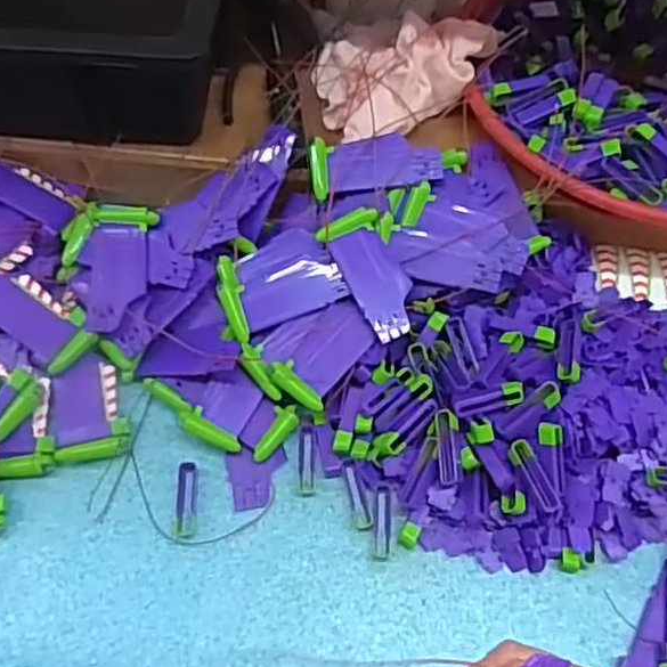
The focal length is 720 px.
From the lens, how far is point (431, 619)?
420mm

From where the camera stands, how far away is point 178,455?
47.6 centimetres

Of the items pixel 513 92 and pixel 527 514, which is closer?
pixel 527 514

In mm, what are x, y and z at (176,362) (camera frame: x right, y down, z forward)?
(-100, 20, 483)

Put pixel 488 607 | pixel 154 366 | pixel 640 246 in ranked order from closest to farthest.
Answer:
pixel 488 607 → pixel 154 366 → pixel 640 246

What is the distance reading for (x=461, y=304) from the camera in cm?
49.3

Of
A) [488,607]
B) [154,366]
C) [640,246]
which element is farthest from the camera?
[640,246]

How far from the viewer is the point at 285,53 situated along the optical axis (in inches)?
22.76

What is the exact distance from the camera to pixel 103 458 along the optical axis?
0.476m

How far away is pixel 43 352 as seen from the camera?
19.12 inches

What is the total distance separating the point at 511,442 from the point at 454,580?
9.2 cm

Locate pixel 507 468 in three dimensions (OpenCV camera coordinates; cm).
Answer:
(11.0, 8.4, 43.6)

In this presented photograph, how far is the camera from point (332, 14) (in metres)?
0.599

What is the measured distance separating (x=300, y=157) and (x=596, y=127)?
0.209 metres

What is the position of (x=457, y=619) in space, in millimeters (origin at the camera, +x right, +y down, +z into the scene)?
(76, 172, 419)

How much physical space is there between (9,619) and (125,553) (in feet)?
0.232

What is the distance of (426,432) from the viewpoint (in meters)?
0.458

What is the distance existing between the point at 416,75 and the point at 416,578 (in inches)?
13.38

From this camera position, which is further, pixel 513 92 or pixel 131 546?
pixel 513 92

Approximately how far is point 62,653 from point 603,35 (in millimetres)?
576

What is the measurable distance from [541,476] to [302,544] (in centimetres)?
15.3

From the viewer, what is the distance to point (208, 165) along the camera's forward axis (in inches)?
20.94
